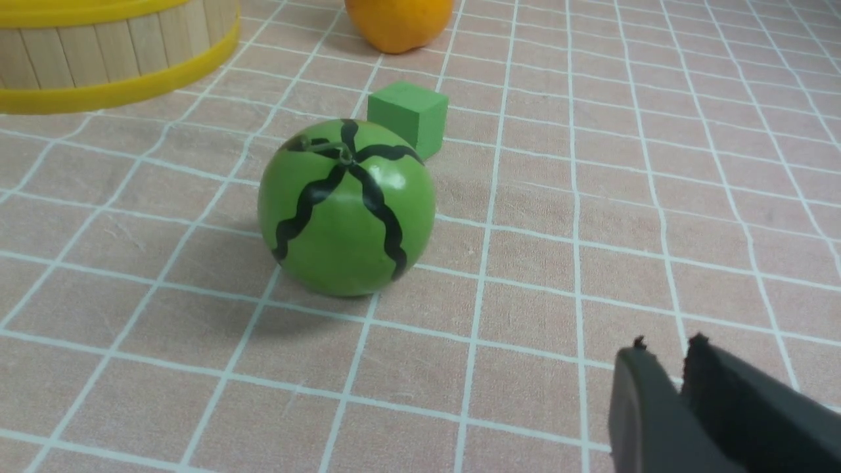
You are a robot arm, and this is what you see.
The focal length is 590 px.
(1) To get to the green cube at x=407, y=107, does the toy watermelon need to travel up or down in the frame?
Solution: up
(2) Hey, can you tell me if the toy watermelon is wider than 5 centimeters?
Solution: yes
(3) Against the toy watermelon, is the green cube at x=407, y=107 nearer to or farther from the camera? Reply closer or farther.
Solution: farther
